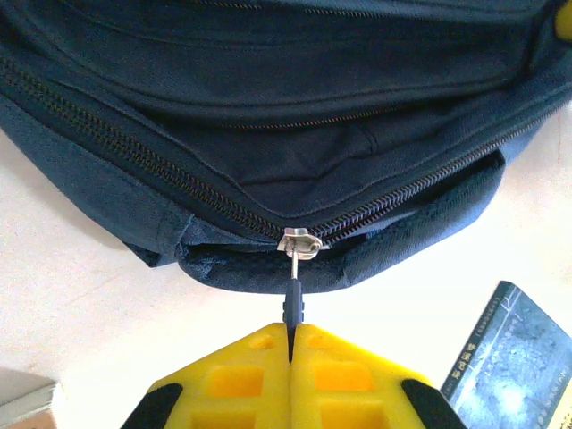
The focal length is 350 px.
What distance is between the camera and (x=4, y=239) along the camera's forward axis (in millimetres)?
144

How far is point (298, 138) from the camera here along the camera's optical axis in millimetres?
163

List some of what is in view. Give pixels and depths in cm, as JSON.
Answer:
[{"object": "metal slider", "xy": [302, 241], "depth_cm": 11.0}]

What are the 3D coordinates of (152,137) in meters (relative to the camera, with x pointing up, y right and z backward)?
(0.024, -0.042, -0.110)

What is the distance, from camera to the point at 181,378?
2.60 inches

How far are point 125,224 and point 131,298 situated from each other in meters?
0.06

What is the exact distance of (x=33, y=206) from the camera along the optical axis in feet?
0.48

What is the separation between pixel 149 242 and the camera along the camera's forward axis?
0.12 metres

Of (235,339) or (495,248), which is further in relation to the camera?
(495,248)

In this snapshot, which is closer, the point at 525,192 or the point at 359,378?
the point at 359,378

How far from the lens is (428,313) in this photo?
8.98 inches

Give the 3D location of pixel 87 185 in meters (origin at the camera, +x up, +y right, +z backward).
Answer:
(0.009, -0.067, -0.118)

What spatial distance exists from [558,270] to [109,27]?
0.34 metres

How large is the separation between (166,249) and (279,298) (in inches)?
3.30

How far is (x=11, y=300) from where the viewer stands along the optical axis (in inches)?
5.70

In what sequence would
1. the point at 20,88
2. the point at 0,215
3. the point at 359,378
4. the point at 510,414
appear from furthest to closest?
the point at 510,414 → the point at 0,215 → the point at 20,88 → the point at 359,378

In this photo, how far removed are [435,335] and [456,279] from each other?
0.132 feet

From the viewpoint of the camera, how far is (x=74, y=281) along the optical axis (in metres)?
0.15
